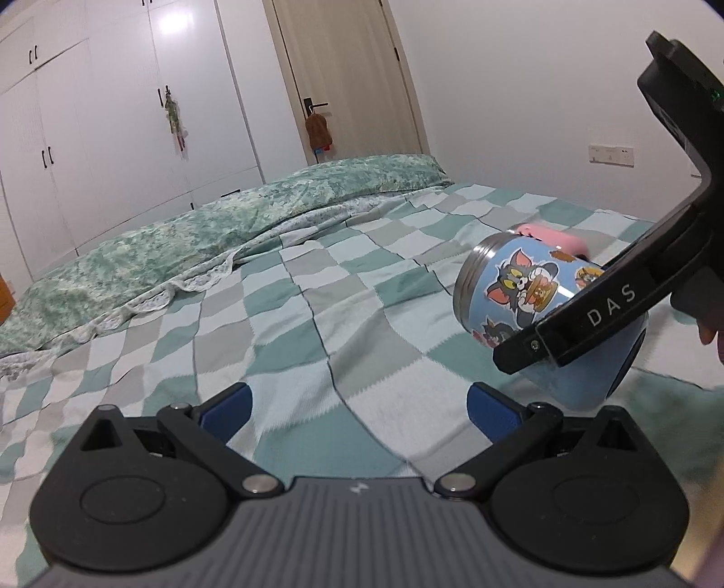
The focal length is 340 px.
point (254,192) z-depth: 963 mm.
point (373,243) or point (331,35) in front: Point (373,243).
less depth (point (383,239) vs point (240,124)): Point (383,239).
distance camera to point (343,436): 281 mm.
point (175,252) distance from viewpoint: 858 mm.
